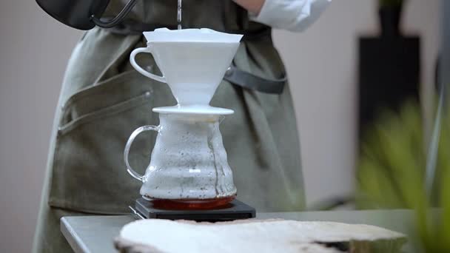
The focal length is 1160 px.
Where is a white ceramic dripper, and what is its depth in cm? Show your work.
Pixel: (189, 61)
Endpoints: (130, 58), (229, 63)
Size in the image = √((229 - 130)² + (63 - 58)²) = 99 px
Physical size ≈ 12.3 cm
Distance from the camera = focal length · physical size / size in the image = 1160 · 12.3 / 99 = 144.1 cm
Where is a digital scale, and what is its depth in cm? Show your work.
Pixel: (194, 214)
Endpoints: (132, 211), (254, 212)
Size in the image = √((254 - 132)² + (212 - 211)²) = 122 px
Physical size ≈ 14.9 cm
Distance from the camera = focal length · physical size / size in the image = 1160 · 14.9 / 122 = 141.7 cm
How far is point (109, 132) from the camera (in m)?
1.847
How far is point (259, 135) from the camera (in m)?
1.884
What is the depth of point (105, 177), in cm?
183.5
